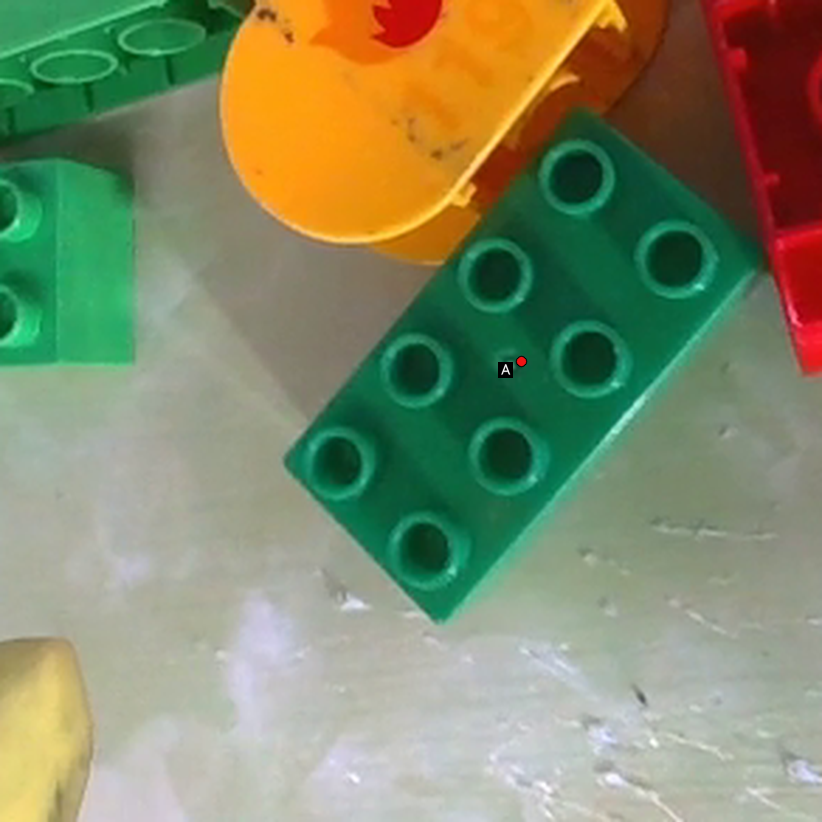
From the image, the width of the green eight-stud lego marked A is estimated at 0.031 metres.
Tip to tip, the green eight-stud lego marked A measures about 0.063 metres.
